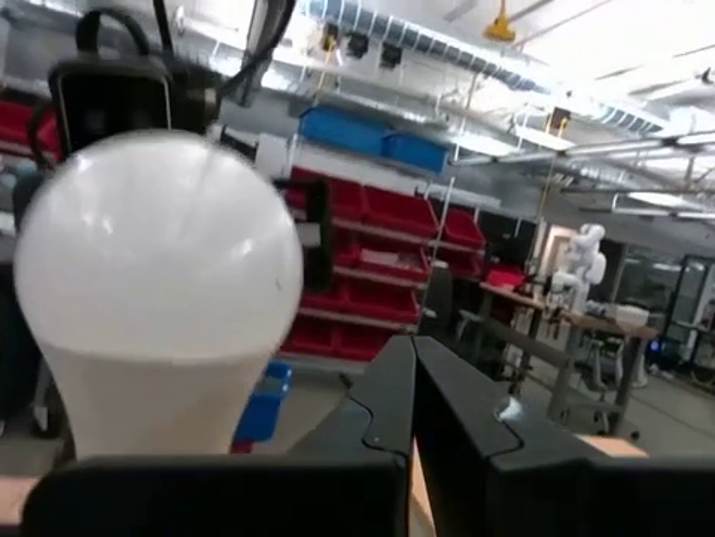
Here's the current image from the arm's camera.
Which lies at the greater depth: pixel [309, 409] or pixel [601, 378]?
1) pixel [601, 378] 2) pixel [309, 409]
1)
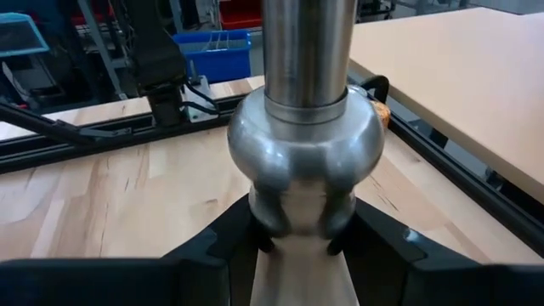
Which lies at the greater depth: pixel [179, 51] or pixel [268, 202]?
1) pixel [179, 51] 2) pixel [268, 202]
1)
